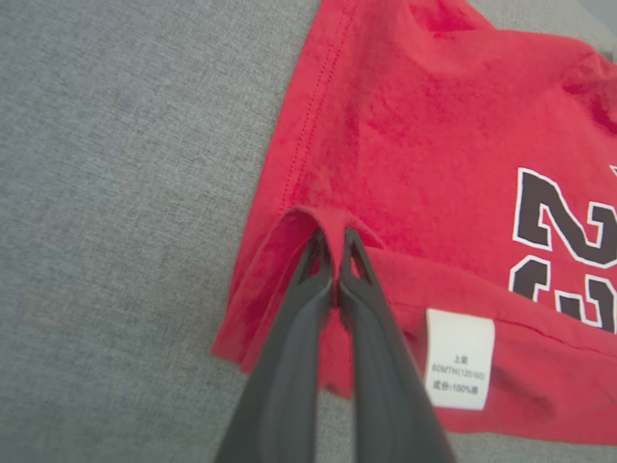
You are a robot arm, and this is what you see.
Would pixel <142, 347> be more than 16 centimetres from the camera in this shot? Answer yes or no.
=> No.
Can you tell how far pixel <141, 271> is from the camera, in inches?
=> 4.7 inches.
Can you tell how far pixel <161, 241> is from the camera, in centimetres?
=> 12.1 centimetres.
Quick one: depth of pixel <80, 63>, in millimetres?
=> 122 millimetres.
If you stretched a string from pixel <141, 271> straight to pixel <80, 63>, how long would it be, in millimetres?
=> 86 millimetres.
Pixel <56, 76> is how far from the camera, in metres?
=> 0.119 metres.
